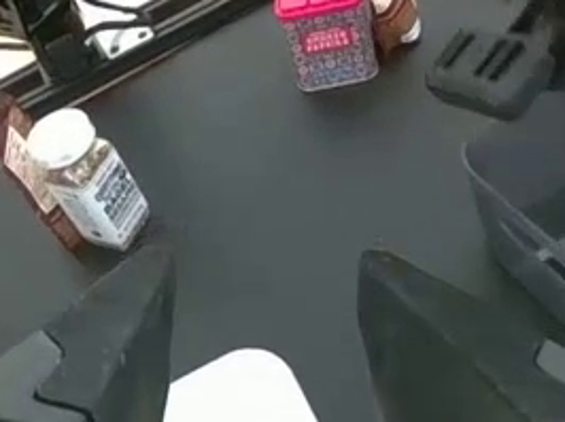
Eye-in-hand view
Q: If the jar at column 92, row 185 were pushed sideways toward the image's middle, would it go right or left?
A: right
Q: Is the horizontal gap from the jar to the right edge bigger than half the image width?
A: yes
